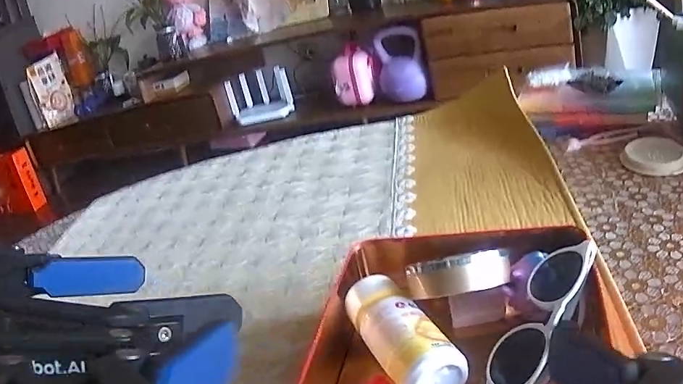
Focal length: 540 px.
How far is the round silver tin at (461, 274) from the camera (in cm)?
36.7
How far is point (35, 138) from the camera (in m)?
2.188
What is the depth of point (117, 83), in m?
2.227
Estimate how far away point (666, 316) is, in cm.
36.2
